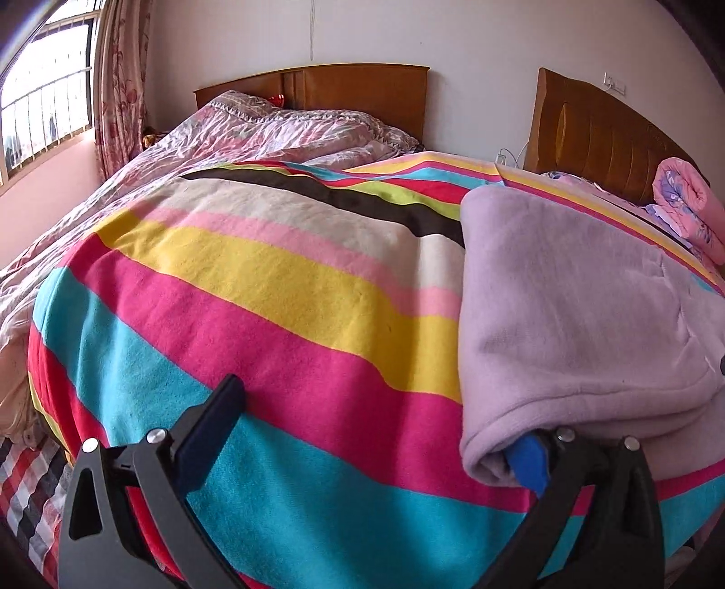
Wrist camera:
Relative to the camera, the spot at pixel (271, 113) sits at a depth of 1165 mm.
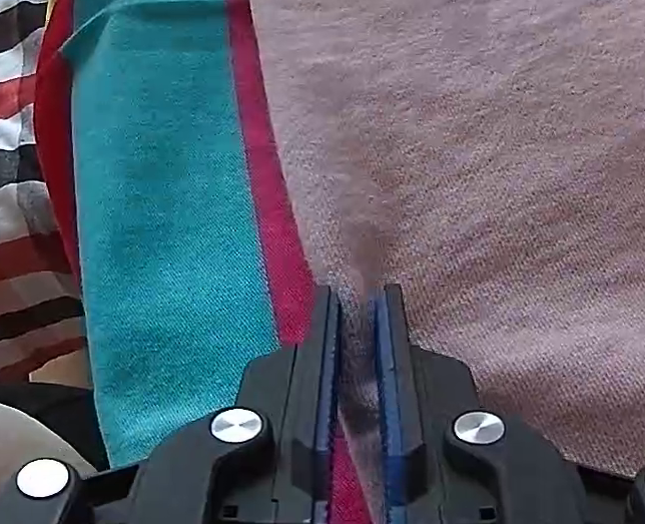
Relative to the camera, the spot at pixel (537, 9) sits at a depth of 162 mm.
